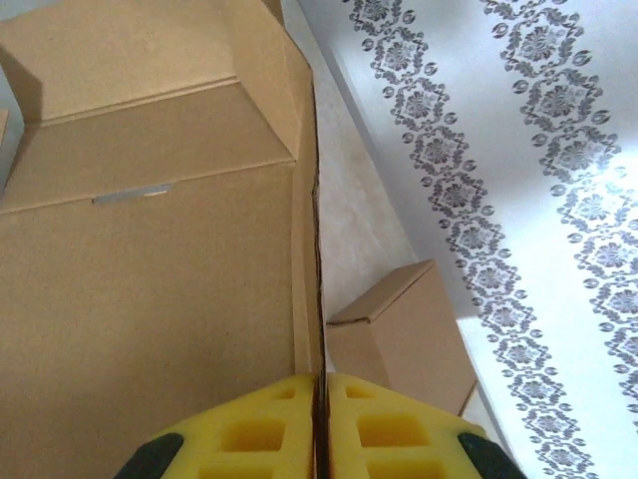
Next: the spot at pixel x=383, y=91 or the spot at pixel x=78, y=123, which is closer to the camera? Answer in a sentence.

From the camera's viewpoint, the closer of the spot at pixel x=383, y=91 and the spot at pixel x=78, y=123 is the spot at pixel x=78, y=123.

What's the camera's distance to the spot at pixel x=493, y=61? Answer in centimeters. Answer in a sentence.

The depth at the spot at pixel x=493, y=61 is 40.7 cm.

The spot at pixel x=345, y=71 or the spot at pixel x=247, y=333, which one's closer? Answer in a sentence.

Weighing the spot at pixel x=247, y=333 against the spot at pixel x=345, y=71 for camera distance, the nearer is the spot at pixel x=247, y=333.

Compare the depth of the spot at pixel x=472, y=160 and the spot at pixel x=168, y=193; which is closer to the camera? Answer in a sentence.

Weighing the spot at pixel x=472, y=160 against the spot at pixel x=168, y=193 for camera distance, the nearer is the spot at pixel x=168, y=193.

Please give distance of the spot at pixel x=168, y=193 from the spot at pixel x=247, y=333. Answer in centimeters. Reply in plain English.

Straight-line distance, the spot at pixel x=168, y=193 to the spot at pixel x=247, y=333: 7.4 cm.

